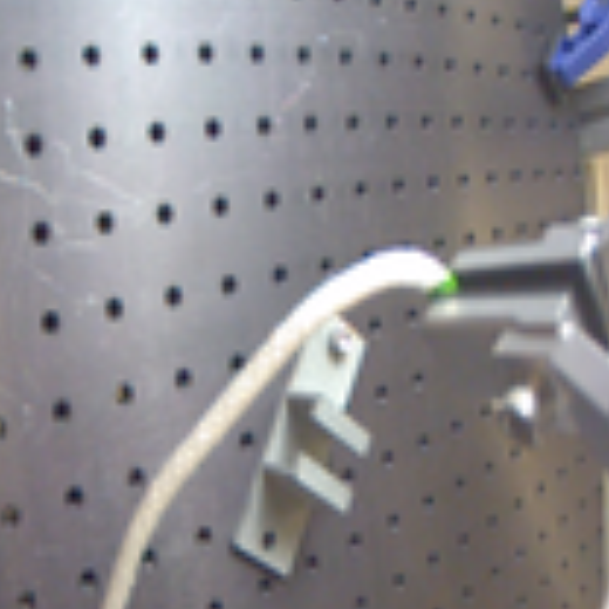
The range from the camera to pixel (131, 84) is 9 inches.
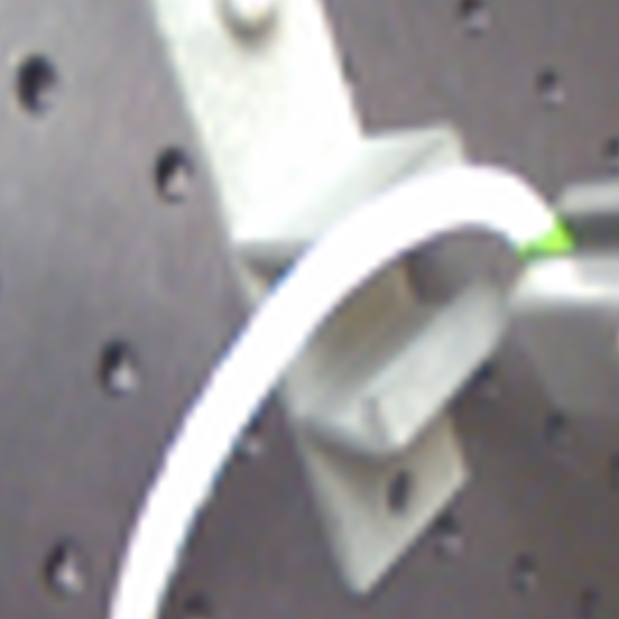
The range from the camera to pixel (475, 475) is 7 inches.
